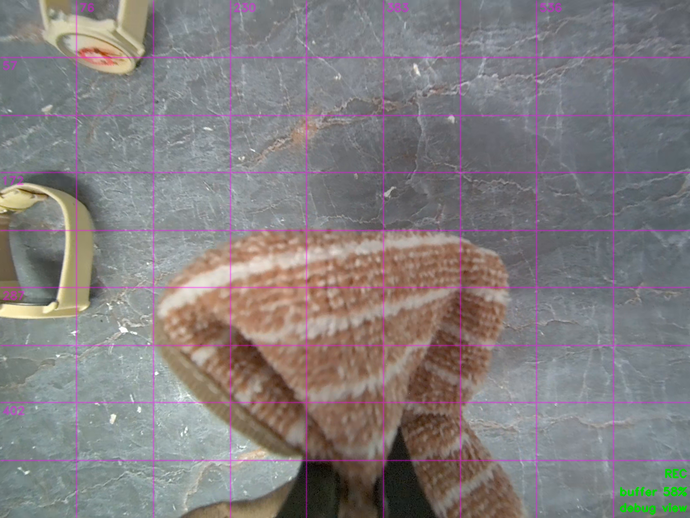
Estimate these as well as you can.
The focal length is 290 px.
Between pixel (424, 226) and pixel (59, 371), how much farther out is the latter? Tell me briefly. Close to 3.3 cm.
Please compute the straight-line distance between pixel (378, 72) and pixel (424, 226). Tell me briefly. It comes to 8.0 cm.
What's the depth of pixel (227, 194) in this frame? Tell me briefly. I'd say 16.8 cm.
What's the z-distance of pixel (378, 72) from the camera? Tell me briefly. Depth: 15.2 cm.
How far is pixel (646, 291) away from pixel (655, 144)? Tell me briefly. That's roughly 7.1 cm.
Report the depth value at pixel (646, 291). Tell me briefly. 14.8 cm from the camera.
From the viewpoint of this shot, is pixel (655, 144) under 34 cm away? Yes.
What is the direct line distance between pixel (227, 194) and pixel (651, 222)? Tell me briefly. ~22.9 cm
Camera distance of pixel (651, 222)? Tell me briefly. It's roughly 14.5 cm from the lens.
